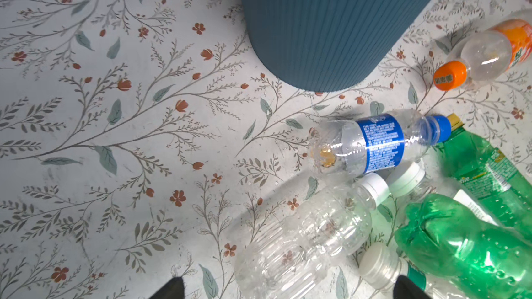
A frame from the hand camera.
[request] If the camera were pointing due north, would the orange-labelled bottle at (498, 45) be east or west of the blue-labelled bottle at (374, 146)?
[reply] east
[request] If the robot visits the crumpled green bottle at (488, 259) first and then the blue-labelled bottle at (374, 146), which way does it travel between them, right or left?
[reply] left
